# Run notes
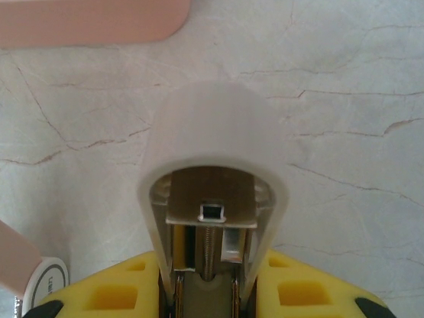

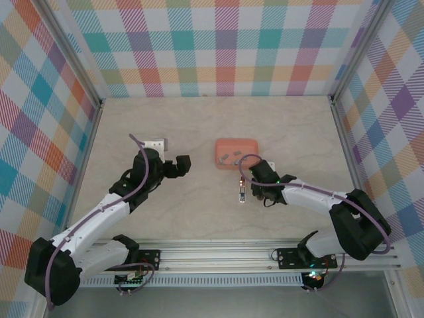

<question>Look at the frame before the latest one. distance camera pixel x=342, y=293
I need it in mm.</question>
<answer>66 millimetres</answer>
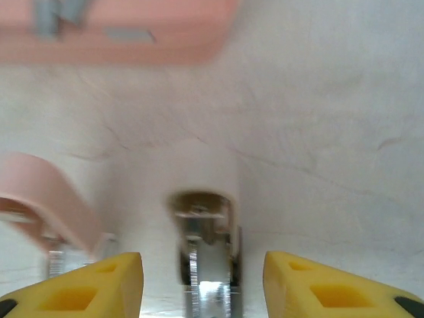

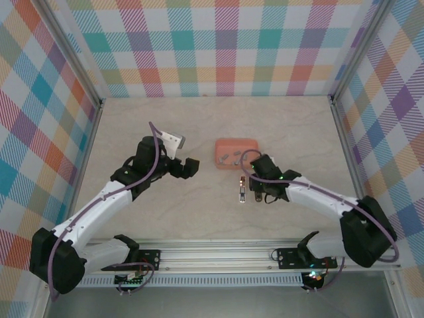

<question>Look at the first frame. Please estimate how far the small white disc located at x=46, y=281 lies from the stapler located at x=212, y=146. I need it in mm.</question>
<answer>90 millimetres</answer>
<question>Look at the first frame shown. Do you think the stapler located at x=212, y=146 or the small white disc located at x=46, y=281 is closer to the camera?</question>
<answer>the stapler</answer>
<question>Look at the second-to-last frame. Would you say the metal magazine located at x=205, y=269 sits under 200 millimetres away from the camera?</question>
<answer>yep</answer>
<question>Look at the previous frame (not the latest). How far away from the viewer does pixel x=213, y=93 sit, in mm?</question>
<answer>152 millimetres</answer>
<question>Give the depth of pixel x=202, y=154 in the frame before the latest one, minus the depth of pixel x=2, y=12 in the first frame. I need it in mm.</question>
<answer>52 millimetres</answer>
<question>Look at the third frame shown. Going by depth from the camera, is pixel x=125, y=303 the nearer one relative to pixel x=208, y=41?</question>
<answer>yep</answer>
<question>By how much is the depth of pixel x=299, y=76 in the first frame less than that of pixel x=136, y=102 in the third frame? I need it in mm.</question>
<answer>34 millimetres</answer>
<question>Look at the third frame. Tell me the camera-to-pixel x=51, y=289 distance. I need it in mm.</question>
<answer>67 millimetres</answer>
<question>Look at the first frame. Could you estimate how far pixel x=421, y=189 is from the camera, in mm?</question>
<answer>116 millimetres</answer>
